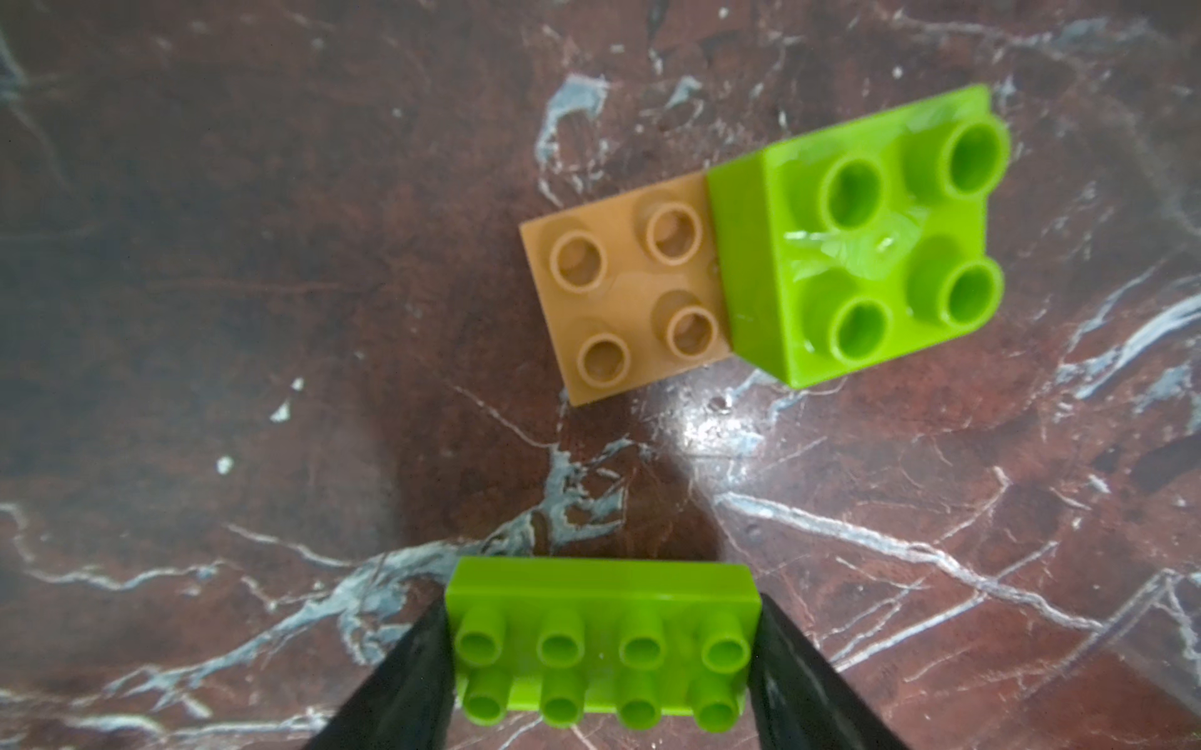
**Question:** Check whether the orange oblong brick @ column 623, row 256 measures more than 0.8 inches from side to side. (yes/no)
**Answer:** yes

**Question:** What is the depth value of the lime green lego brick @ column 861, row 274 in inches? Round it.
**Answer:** 2 inches

